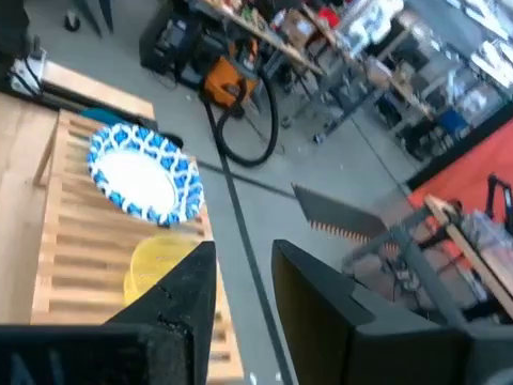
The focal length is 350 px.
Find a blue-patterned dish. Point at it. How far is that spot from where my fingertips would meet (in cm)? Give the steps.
Where the fingertips would meet: at (242, 254), depth: about 10.9 cm
Blue-patterned dish: at (144, 174), depth: about 55.7 cm
Ahead = object depth - fingertip depth = 55.7 - 10.9 = 44.8 cm
Right of the fingertips: about -11.2 cm
Down from the fingertips: about -5.1 cm
Straight-line distance = sqrt(ahead^2 + right^2 + down^2) = sqrt(44.8^2 + (-11.2)^2 + (-5.1)^2) = 46.5 cm
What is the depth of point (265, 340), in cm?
181.2
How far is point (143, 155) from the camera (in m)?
0.563
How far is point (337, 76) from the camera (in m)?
3.649
